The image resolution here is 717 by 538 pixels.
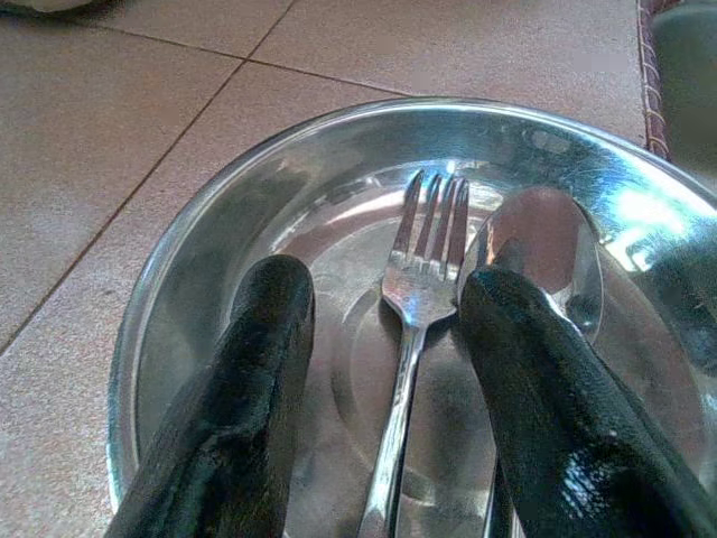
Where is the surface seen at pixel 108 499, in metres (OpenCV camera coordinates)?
(-0.061, 0.055, 0.108)

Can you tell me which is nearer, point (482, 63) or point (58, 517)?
point (58, 517)

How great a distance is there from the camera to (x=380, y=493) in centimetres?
10.1

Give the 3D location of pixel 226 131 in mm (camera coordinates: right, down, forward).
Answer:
(-55, -57, 186)

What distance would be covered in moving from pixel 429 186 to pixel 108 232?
0.11 meters

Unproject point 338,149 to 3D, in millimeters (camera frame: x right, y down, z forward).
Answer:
(-8, -42, 160)

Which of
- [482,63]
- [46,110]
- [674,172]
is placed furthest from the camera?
[482,63]

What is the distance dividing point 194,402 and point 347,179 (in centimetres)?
11.5

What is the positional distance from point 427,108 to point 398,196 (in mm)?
33

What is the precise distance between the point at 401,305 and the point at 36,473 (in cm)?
10.3

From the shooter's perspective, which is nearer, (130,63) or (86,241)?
(86,241)

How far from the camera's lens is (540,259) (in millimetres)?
134

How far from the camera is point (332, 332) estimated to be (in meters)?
0.14

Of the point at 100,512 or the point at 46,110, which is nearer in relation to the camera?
the point at 100,512

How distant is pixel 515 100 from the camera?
0.20m

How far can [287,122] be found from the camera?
7.46 inches

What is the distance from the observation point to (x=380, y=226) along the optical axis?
0.16 m

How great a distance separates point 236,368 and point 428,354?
76mm

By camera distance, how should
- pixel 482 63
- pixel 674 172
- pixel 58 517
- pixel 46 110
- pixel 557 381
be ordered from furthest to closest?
pixel 482 63
pixel 46 110
pixel 674 172
pixel 58 517
pixel 557 381

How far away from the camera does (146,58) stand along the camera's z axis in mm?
213

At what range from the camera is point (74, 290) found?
0.466 feet

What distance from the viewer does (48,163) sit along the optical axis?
6.87 inches

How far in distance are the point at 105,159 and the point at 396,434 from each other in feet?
0.50
